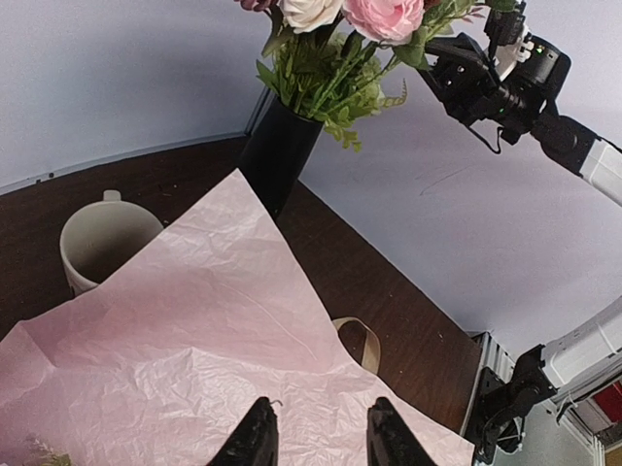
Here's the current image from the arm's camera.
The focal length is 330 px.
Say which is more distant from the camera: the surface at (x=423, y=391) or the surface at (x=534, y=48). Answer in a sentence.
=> The surface at (x=423, y=391) is the farther one.
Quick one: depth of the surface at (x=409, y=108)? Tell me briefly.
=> Close to 57.7 centimetres.
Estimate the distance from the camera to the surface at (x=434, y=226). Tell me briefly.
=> Roughly 63.3 centimetres from the viewpoint.
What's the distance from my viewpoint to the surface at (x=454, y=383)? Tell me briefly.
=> 48.7 centimetres, roughly.
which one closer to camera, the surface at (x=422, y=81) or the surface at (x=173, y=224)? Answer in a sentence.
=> The nearer one is the surface at (x=173, y=224).
